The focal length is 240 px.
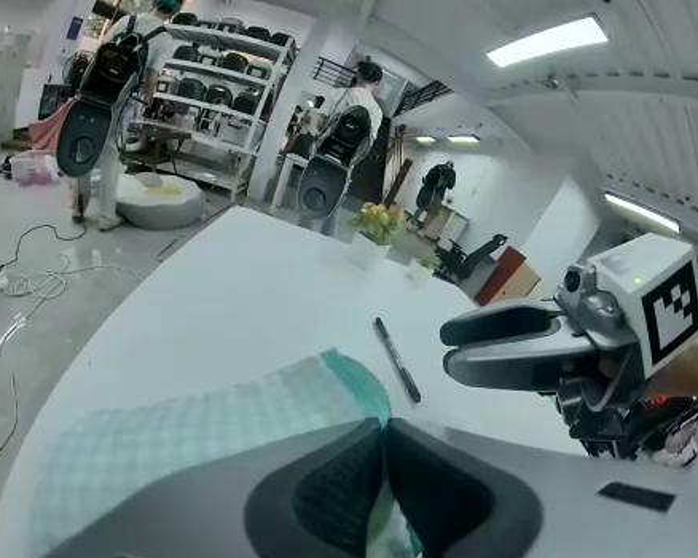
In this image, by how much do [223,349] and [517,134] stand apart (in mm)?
4478

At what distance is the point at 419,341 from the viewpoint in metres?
0.369

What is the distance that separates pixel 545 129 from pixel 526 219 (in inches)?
54.73

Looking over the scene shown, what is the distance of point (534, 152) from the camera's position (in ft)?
9.837

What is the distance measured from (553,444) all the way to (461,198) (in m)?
4.953

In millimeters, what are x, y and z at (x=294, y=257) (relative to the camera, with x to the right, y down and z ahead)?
(-104, -41, 454)

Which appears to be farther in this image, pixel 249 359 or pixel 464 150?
pixel 464 150

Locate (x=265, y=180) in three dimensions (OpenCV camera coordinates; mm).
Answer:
(-1160, -1356, 3204)

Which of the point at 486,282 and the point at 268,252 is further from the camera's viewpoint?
the point at 486,282

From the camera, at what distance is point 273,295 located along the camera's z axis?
0.329m

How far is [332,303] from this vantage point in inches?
14.48

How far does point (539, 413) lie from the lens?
0.309 metres

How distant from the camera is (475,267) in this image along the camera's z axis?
3179 millimetres

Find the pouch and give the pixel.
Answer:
(169, 434)

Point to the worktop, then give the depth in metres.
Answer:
(235, 297), 0.293 metres

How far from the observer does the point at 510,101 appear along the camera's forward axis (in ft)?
7.457

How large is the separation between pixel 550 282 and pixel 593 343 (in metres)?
4.476

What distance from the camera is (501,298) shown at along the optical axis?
3.111 metres
